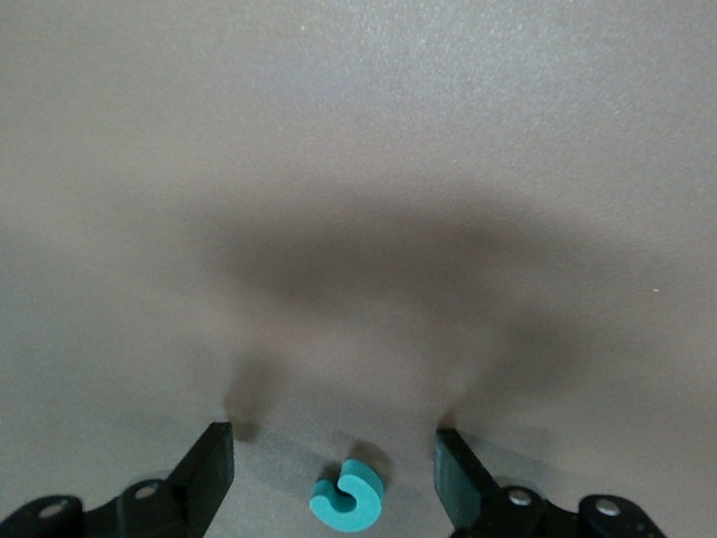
Along the viewing direction, how far away is the spot at pixel (206, 518)?
A: 19.1 cm
B: 42.2 cm
C: 12.8 cm
D: 28.4 cm
-> C
Estimate depth: the spot at pixel (652, 139).
A: 5.3 cm
B: 11.1 cm
C: 23.3 cm
-> B
What distance separates the spot at pixel (279, 470) from the spot at pixel (660, 360)?
A: 35.9 cm
B: 21.5 cm
C: 12.9 cm
D: 59.8 cm
-> C
Give the depth of the spot at pixel (521, 483) relative to the camera.
A: 9.1 cm
B: 23.1 cm
C: 14.5 cm
-> C
For my depth test, please say which of the spot at pixel (279, 470) and the spot at pixel (264, 52) is the farther object.
A: the spot at pixel (264, 52)
B: the spot at pixel (279, 470)
-> B
Estimate depth: the spot at pixel (232, 84).
A: 3.2 cm
B: 11.9 cm
C: 6.2 cm
-> B
If I drew a straight line from the spot at pixel (206, 518) to the spot at pixel (521, 483), how long would it be?
A: 10.1 cm
B: 54.5 cm
C: 17.8 cm
D: 31.1 cm
-> A
Could you estimate how far the spot at pixel (660, 360) is from the camera?
A: 27.7 cm
B: 12.7 cm
C: 8.6 cm
D: 18.8 cm
-> B
